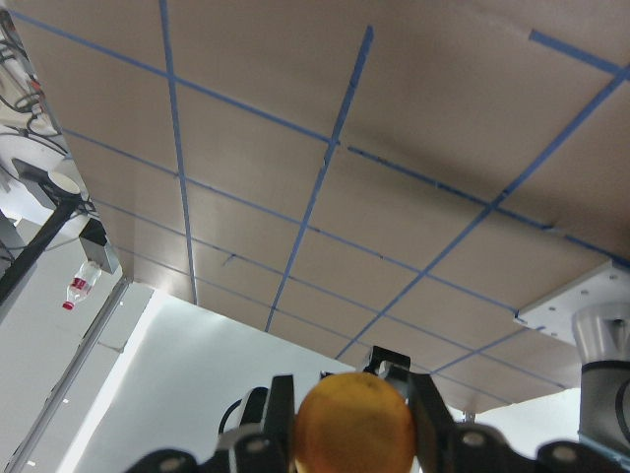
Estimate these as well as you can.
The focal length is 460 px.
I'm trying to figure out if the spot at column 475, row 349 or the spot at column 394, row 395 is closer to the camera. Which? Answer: spot at column 394, row 395
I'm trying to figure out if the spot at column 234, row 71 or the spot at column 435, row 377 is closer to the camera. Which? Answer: spot at column 234, row 71
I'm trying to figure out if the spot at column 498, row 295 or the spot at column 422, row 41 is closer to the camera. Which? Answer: spot at column 422, row 41
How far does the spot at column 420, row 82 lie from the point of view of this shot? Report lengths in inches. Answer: 19.9
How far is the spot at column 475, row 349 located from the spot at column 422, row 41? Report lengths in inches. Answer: 31.7
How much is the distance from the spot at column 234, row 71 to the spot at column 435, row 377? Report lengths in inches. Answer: 42.1
